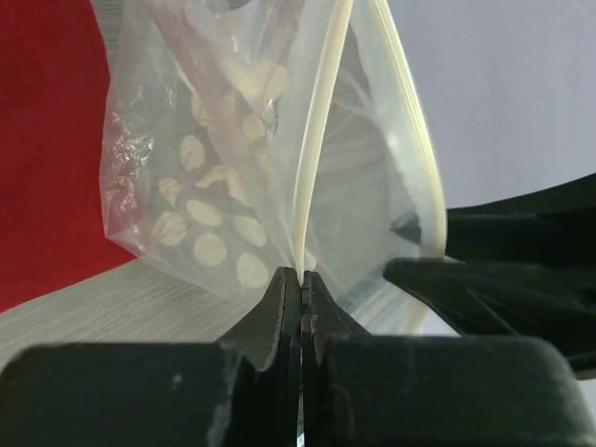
3D dist point (407,243) to point (69,162):
24.0 centimetres
3D dist point (198,314) to point (42,350):
40.0 centimetres
3D dist point (464,61) to point (562,56):
12.8 centimetres
point (42,350) depth (from camera):
3.5 centimetres
point (198,314) depth (from camera):
41.7 centimetres
point (69,162) range from camera:
28.4 centimetres
point (562,56) depth value:
51.2 centimetres
